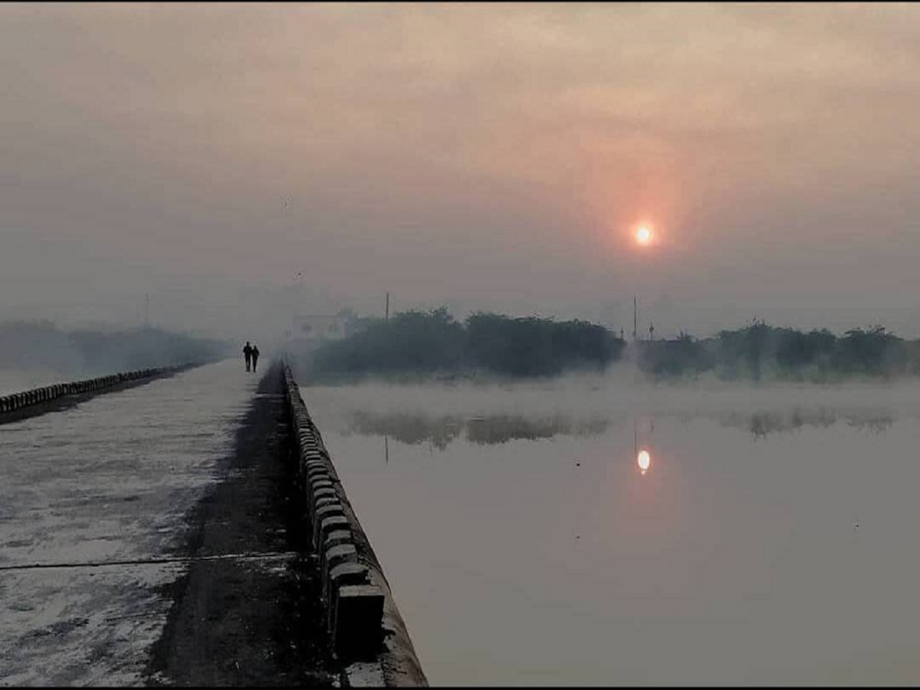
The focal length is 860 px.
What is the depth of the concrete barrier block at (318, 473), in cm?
1065.2
